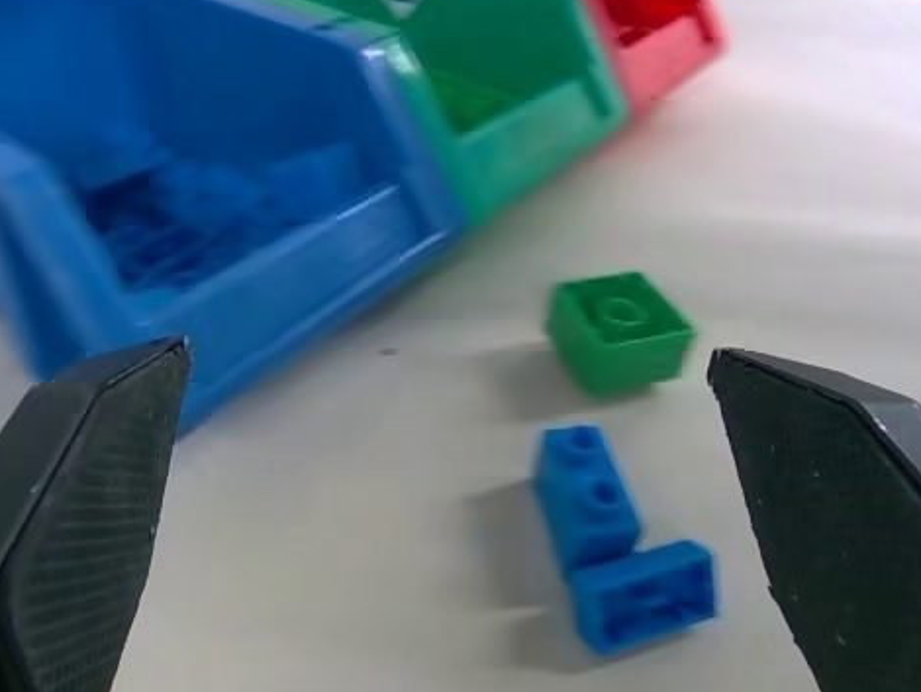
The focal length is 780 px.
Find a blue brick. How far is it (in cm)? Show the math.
Location: (618, 542)
Endpoints: (561, 427), (606, 561)
Span in the image = √((606 − 561)² + (561 − 427)²) = 141 px
Actual span ≈ 3.4 cm
Depth = focal length × actual span / span in the image = 780 × 3.4 / 141 = 18.8 cm
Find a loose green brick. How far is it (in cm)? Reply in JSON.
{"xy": [622, 328], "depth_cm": 22.6}
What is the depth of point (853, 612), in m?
0.071
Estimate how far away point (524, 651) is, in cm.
16.1
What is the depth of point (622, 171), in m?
0.341
